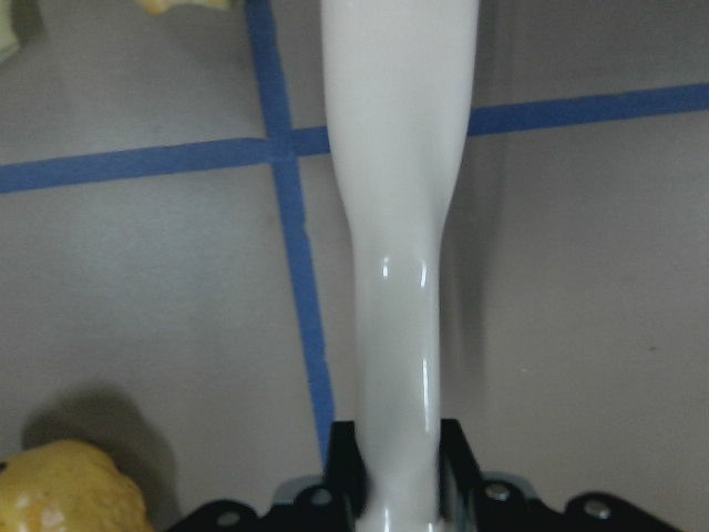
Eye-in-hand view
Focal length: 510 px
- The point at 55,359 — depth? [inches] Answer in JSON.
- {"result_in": 8.2}
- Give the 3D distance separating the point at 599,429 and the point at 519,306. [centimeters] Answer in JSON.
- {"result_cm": 8.4}
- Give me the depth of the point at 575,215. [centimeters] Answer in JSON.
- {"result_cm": 20.7}
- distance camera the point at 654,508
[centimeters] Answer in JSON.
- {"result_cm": 27.1}
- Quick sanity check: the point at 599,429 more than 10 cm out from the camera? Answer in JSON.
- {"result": true}
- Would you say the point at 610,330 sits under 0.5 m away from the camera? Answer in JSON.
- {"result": true}
